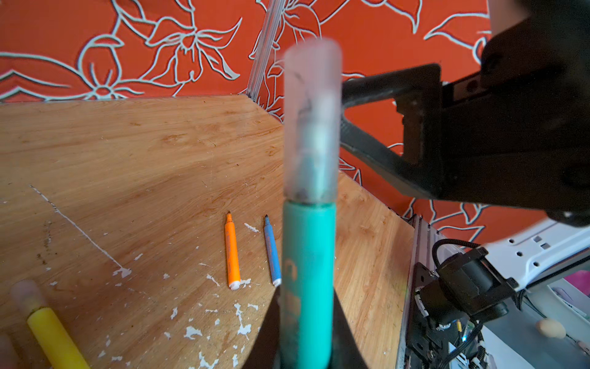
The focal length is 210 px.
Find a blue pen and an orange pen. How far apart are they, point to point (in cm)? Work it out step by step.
Blue pen: at (269, 235), depth ~ 36.0 cm
Orange pen: at (234, 279), depth ~ 28.3 cm
Gap in the image plane ~ 5.3 cm
Depth gap = 36.0 - 28.3 = 7.7 cm
Total distance = sqrt(gap in the image plane**2 + depth gap**2) = sqrt(5.3**2 + 7.7**2) = 9.3 cm
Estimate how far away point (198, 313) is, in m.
0.250
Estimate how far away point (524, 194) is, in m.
0.078
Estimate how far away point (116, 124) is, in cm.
40.8
